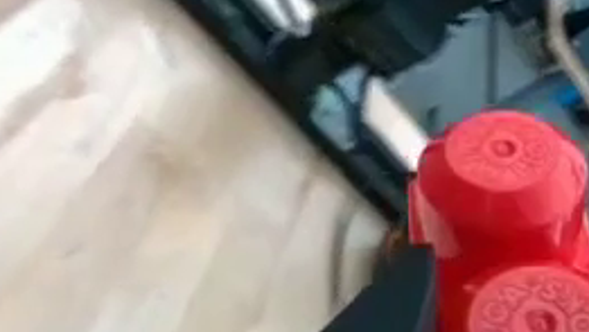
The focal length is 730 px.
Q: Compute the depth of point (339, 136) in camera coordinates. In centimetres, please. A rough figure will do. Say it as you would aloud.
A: sixty-eight centimetres
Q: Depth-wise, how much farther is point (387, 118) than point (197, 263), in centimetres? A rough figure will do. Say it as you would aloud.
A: twenty-eight centimetres
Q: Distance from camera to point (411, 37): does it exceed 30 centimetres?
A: yep
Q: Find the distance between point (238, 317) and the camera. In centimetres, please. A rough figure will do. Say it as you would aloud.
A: fifty-one centimetres
